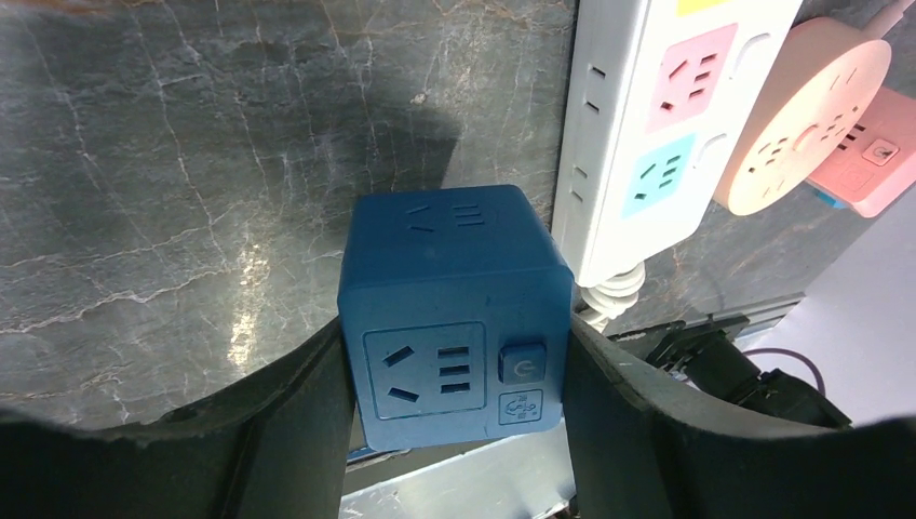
Suppose you stand behind the camera facing the same way. Which shoulder, left or right, is the white power strip closer to? right
If someone looked at this image through the back of the sheet, on which side of the blue plug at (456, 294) would they see the white power strip, right or left? left
If you rotated this photo by 180 degrees, would the blue plug be the higher of the two, compared with the white power strip? yes
